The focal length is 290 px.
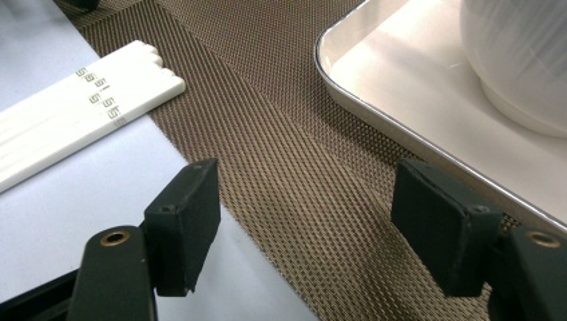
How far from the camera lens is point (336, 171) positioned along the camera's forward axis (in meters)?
0.126

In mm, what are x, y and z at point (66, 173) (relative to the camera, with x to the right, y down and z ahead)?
(-96, 6, 128)

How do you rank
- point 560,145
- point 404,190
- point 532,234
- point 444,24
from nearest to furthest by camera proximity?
point 532,234 → point 404,190 → point 560,145 → point 444,24

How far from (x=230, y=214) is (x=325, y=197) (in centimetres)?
3.9

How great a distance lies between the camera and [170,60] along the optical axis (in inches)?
6.40

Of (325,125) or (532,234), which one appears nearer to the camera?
(532,234)

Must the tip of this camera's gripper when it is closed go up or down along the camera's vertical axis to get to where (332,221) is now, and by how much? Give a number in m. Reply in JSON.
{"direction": "down", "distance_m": 0.018}

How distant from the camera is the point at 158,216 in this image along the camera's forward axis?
64mm

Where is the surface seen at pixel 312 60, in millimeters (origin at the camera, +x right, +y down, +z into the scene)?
(16, -55, 160)

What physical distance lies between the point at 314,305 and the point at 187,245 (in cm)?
5.5

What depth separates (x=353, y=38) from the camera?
0.514ft

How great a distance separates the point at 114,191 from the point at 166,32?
103 millimetres

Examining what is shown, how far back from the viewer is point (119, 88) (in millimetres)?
143

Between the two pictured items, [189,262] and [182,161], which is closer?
[189,262]

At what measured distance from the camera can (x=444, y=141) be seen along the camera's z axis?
0.423 feet

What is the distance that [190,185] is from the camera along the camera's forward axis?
0.076m

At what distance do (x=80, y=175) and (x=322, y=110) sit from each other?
114 mm

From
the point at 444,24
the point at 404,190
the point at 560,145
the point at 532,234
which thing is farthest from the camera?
the point at 444,24

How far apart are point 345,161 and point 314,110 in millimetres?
31

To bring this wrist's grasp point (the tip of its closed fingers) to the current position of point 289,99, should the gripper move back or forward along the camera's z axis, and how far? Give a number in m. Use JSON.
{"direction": "forward", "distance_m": 0.034}

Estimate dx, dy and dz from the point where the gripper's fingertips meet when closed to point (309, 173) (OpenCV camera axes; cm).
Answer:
(0.3, -0.1, 1.4)

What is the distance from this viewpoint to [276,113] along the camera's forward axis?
142 millimetres

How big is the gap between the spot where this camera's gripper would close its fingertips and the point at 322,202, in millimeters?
15

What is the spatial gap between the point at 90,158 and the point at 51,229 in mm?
33

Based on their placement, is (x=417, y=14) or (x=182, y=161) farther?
(x=417, y=14)

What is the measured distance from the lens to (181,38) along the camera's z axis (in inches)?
6.75

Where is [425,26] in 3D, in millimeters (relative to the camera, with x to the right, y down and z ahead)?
(83, -78, 168)
